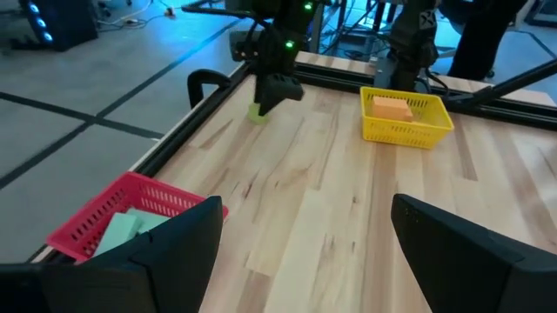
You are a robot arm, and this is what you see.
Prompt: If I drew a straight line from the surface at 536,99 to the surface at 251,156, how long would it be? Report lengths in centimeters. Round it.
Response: around 68 centimeters

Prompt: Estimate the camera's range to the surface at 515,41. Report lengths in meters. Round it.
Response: around 3.41 meters

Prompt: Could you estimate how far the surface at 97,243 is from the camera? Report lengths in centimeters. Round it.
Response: around 33 centimeters

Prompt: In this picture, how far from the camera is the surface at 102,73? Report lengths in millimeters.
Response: around 2383 millimeters

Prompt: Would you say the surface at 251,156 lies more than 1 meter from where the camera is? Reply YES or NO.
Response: NO

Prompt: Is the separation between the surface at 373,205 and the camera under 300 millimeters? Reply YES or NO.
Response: NO

